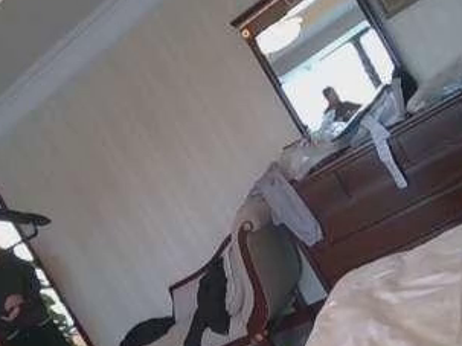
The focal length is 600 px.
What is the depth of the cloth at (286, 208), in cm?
340.9
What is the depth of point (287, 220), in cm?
334.1
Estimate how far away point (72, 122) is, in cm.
431.3
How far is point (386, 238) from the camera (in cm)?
321.2
